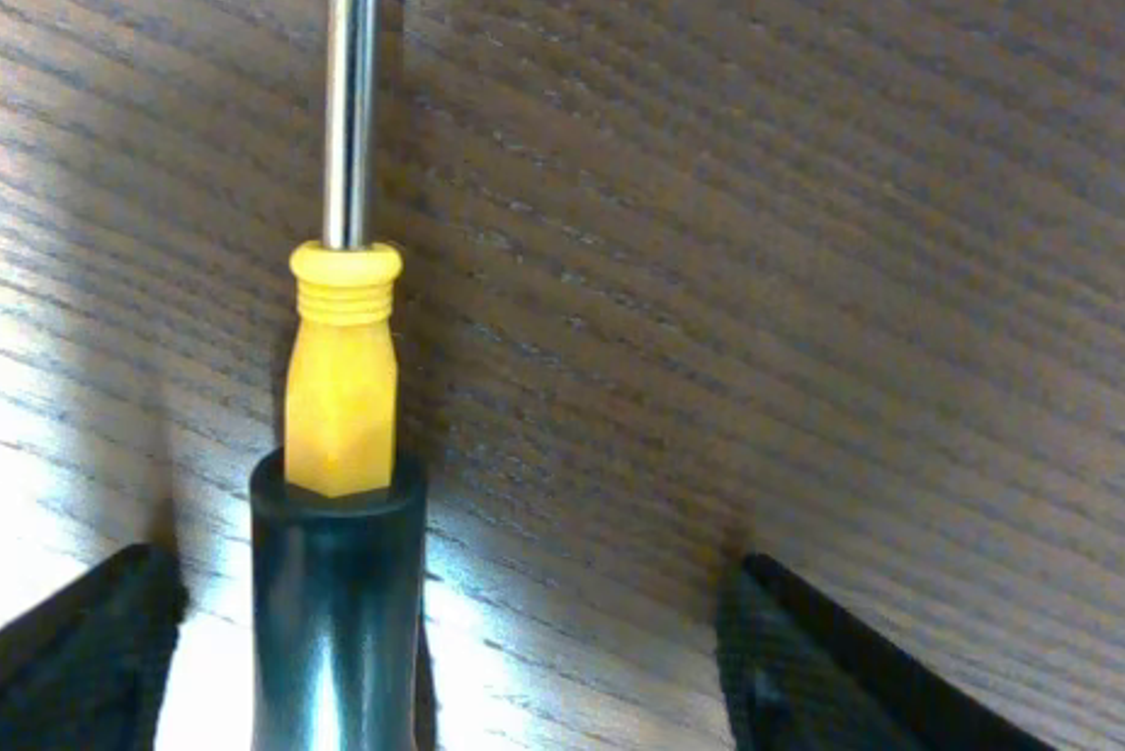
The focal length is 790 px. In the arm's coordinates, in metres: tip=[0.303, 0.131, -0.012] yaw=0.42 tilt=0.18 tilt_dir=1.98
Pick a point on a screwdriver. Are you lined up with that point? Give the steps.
Screwdriver: at (338, 492)
Going straight down, the gripper lands at: (442, 580)
Gap right in the image ≈ -0.010 m
Gap up in the image ≈ 0.020 m
Image right, in the arm's axes = (cos(yaw), sin(yaw)) = (cos(0.42), sin(0.42)) = (0.913, 0.408)
Image up, in the arm's axes = (-sin(yaw), cos(yaw)) = (-0.408, 0.913)
Move = gap right × image right + gap up × image up = -0.010 × (0.913, 0.408) + 0.020 × (-0.408, 0.913) = (-0.017, 0.014) m
Target = tip + move = (0.303, 0.131) + (-0.017, 0.014) = (0.286, 0.145) m
Length of the move = √((-0.017)² + 0.014²) = 0.022 m
Lined up (within 0.02 m)? 0.022 ≥ 0.02, so no
